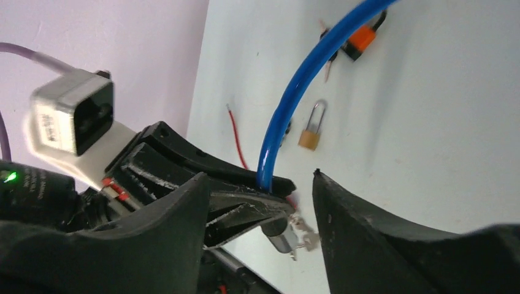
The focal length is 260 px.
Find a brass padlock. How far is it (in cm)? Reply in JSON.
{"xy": [309, 138], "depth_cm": 39.9}
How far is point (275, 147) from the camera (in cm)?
18.2
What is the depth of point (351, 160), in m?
0.358
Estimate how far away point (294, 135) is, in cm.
43.8
